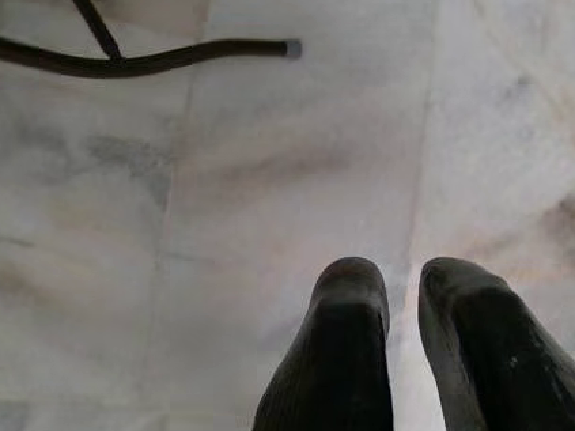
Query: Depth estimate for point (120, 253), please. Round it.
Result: 76 centimeters.
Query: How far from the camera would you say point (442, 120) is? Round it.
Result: 72 centimeters.
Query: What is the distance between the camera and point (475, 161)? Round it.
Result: 70 centimeters.
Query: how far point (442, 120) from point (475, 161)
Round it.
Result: 7 centimeters.
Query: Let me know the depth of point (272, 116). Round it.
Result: 77 centimeters.
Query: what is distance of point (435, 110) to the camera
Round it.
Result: 73 centimeters.
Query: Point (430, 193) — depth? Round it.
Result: 70 centimeters.
